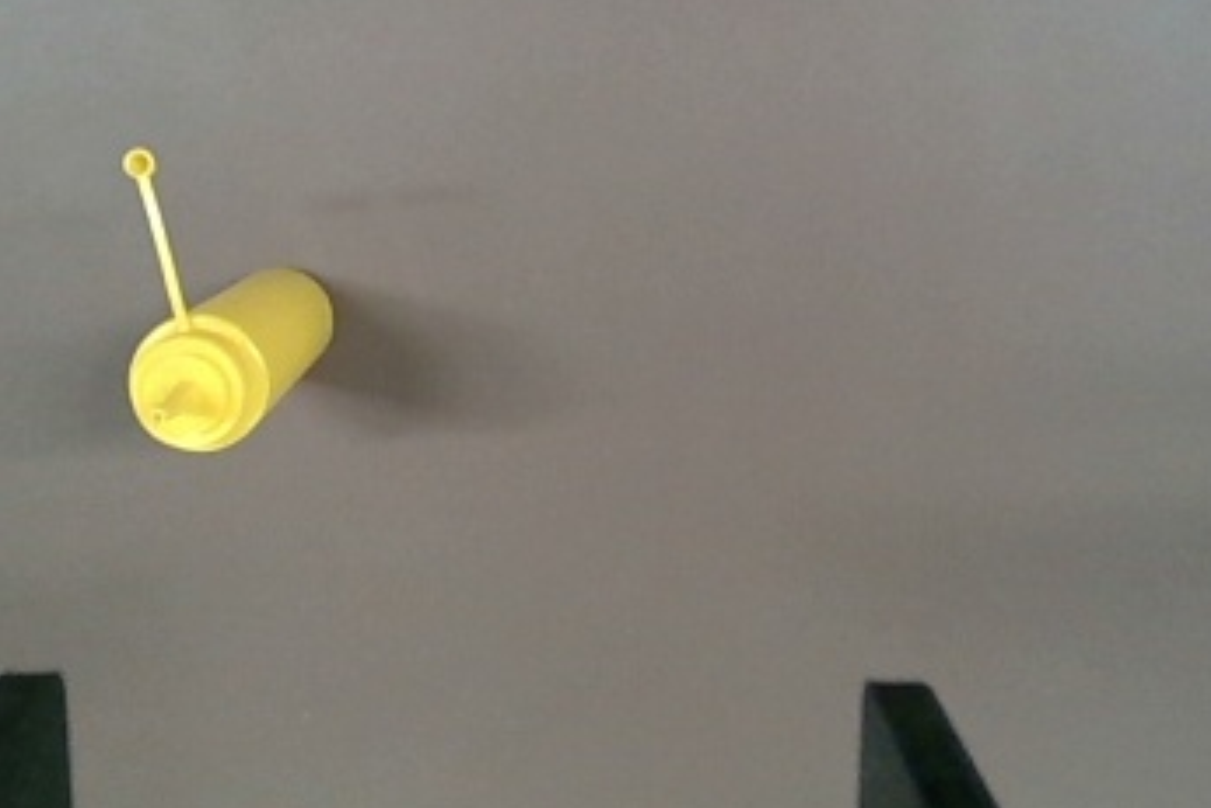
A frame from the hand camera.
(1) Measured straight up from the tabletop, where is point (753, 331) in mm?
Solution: 0 mm
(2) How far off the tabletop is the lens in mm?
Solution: 586 mm
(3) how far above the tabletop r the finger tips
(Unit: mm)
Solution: 429 mm
